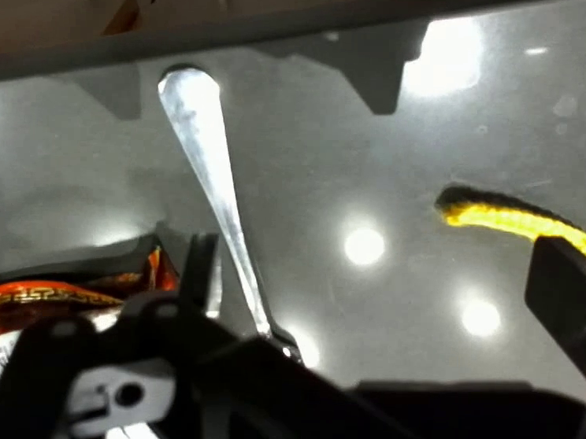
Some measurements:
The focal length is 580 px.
From the lens, pixel (106, 256) is about 0.249 m away.
The silver fork at (214, 156) appears at a camera distance of 0.224 m.
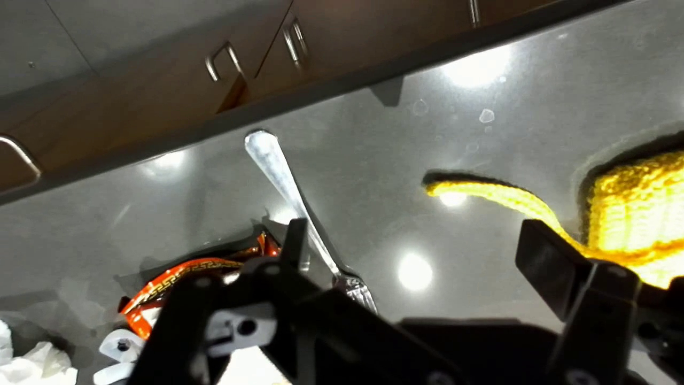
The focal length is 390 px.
From the lens, the fork at (280, 174) is about 0.263 m away.
Pixel (374, 266) appears at a camera distance of 0.313 m.
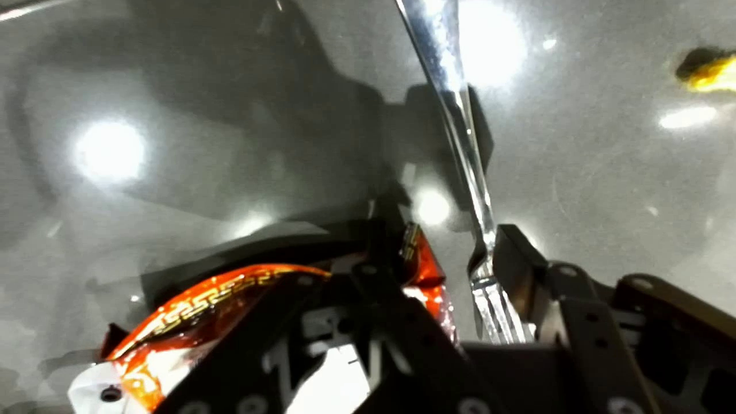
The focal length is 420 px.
From the lens, the metal fork at (460, 126) is about 0.163 m away.
Pixel (664, 156) appears at a camera distance of 0.183 m.
